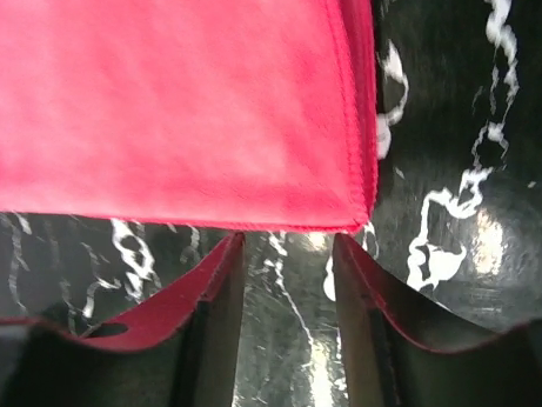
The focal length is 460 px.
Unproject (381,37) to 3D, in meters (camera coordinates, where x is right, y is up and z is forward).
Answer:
(0.042, 0.063, 0.171)

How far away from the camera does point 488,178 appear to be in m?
0.17

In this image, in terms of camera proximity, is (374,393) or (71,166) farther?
(71,166)

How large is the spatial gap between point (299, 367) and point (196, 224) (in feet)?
0.32

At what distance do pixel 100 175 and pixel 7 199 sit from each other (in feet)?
0.26

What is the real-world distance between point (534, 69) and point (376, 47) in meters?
0.06

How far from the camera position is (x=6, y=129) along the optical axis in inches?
10.50

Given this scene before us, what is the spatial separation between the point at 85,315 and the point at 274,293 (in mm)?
153

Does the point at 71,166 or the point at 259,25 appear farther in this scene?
the point at 71,166

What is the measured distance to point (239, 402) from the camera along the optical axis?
0.29m

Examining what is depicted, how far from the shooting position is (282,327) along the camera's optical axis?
247 millimetres

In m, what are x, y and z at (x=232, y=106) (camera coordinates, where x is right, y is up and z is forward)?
(-0.017, 0.042, 0.198)

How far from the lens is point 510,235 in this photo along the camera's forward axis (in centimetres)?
17.7

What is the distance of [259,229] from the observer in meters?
0.22

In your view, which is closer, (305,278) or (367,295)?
(367,295)

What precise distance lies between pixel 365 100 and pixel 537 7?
0.214 ft

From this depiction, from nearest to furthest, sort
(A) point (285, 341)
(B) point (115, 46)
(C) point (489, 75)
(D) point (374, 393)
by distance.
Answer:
(D) point (374, 393)
(C) point (489, 75)
(B) point (115, 46)
(A) point (285, 341)

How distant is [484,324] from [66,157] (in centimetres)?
22.5

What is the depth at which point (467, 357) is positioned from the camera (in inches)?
1.67

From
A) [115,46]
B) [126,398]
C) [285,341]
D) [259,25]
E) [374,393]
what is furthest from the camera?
[285,341]

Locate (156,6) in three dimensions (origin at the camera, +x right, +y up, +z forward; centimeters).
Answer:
(-4.9, 8.5, 19.6)

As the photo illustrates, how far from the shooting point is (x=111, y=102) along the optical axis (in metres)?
0.23

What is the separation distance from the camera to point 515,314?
7.40 inches
